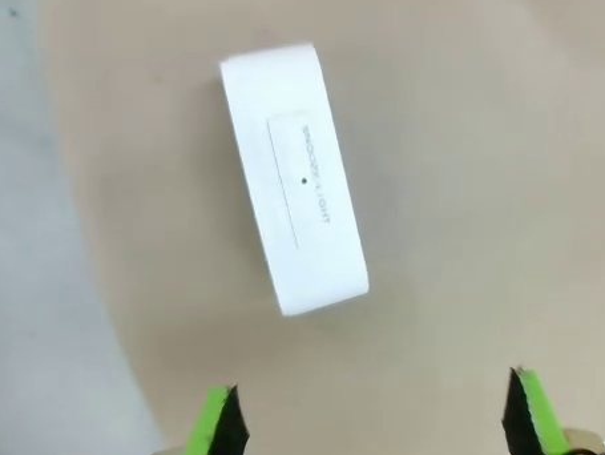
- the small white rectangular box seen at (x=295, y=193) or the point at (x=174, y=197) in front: small white rectangular box seen at (x=295, y=193)
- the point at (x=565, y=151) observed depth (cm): 31
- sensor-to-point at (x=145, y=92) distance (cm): 29
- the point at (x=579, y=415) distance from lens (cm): 34
